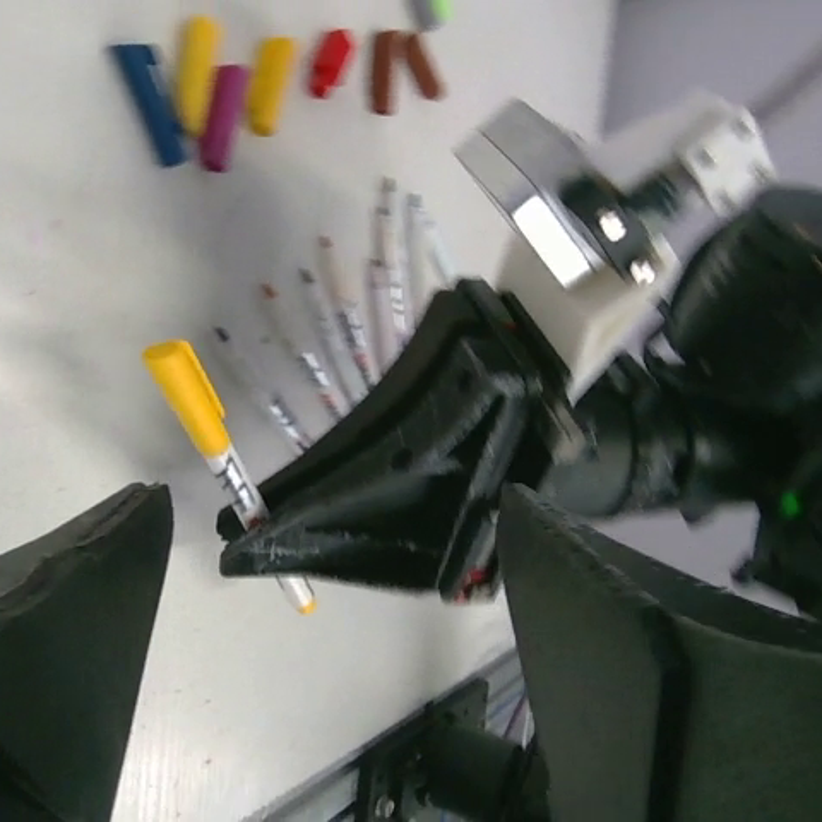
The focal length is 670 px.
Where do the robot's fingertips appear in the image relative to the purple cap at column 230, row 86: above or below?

In the image, the robot's fingertips are below the purple cap at column 230, row 86.

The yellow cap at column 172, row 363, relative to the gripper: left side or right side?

Left, I think.

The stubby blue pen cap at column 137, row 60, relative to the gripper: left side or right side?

Left, I think.

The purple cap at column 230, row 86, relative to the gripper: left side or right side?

Left, I think.

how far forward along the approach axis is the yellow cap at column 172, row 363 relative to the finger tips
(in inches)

About 1.8 inches.

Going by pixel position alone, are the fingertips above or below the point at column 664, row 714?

The fingertips appear above the point at column 664, row 714 in the image.

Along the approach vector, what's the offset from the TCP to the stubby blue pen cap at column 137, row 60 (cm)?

15.1 centimetres forward.

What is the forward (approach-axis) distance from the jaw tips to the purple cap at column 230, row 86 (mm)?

179 millimetres in the pointing direction.

